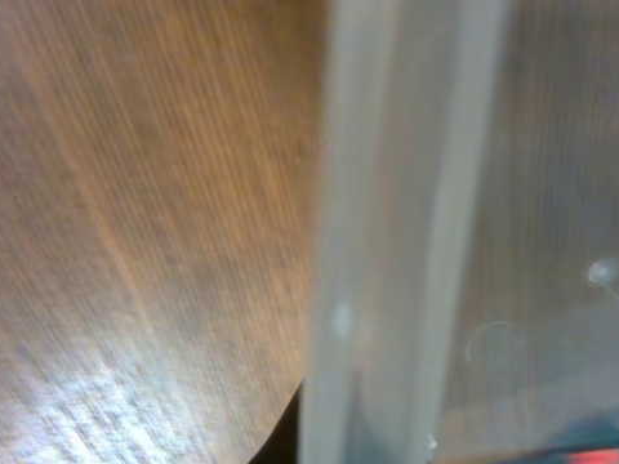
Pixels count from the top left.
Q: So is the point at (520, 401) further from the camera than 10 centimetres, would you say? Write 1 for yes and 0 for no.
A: 1
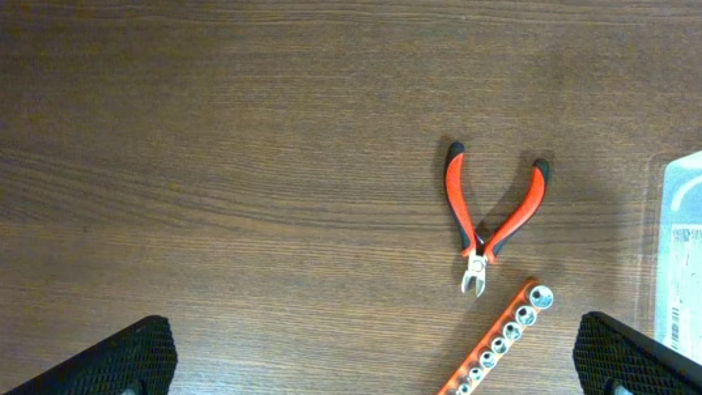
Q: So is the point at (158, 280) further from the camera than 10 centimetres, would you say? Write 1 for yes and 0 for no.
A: 1
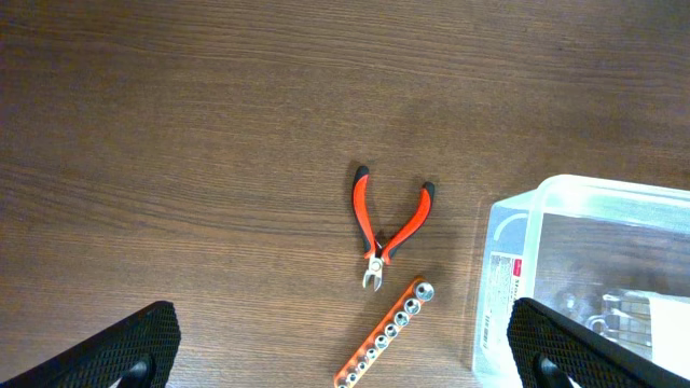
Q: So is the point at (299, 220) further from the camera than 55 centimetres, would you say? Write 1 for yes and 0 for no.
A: 0
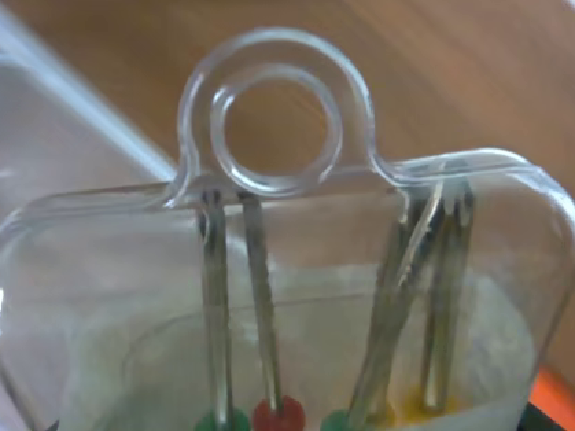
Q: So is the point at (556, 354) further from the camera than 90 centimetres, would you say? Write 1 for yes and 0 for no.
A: 0
